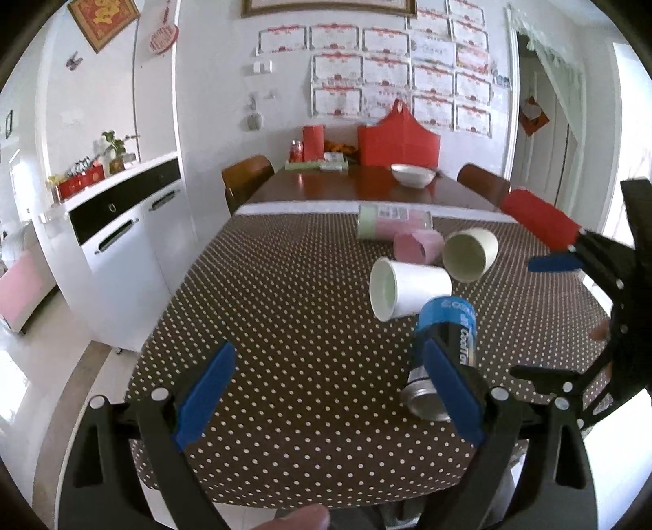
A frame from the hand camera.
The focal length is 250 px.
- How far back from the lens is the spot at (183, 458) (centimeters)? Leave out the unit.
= 4.2
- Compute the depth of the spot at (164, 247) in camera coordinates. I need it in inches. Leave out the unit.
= 47.3
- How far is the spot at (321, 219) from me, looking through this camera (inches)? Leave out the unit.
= 21.9
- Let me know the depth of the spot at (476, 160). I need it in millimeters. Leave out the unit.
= 1261
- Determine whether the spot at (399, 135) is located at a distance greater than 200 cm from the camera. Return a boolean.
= False
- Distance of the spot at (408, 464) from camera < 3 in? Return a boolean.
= False
